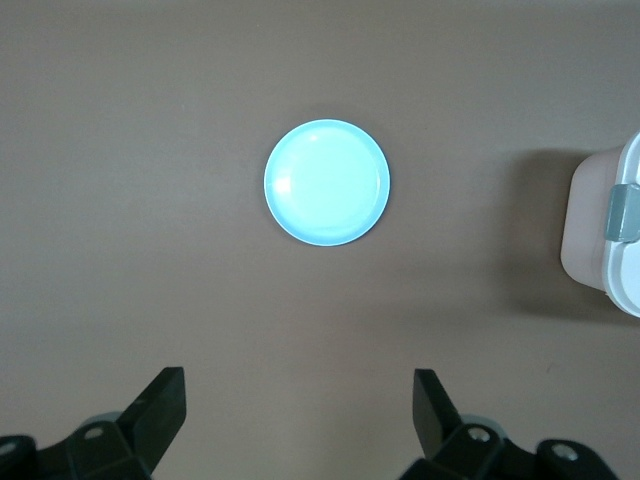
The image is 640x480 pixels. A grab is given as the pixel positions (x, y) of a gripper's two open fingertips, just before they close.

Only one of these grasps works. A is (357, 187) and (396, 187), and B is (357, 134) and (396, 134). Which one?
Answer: A

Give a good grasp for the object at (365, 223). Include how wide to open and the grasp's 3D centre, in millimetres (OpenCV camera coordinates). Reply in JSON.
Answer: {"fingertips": [[361, 180], [394, 177]], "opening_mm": 50, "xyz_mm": [82, -98, 586]}

